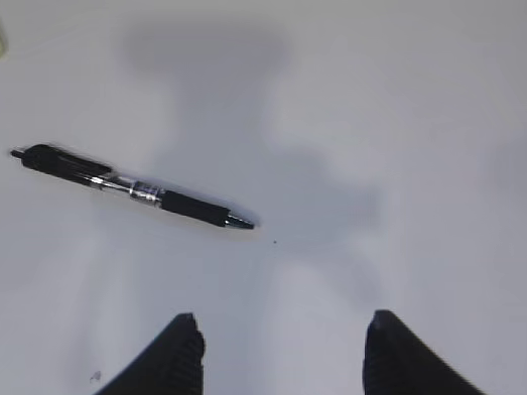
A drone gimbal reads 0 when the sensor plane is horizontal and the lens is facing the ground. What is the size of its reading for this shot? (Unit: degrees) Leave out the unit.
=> 8
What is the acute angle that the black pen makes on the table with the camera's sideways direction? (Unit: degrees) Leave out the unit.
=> 19
